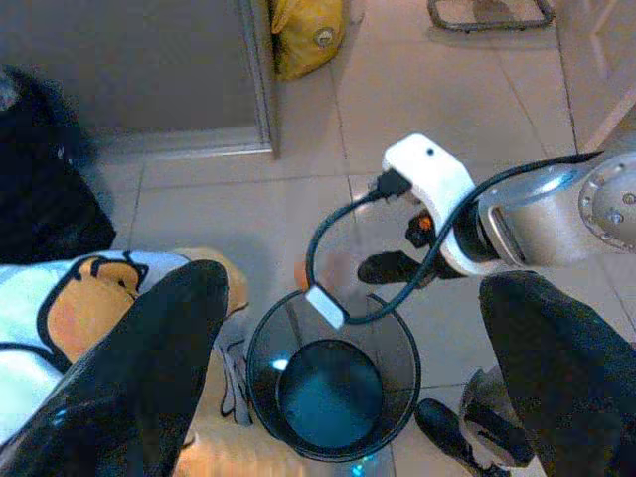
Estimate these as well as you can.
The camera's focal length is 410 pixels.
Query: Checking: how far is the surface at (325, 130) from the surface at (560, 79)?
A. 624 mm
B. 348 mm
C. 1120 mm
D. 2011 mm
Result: A. 624 mm
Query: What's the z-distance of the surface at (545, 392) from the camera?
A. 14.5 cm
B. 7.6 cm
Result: B. 7.6 cm
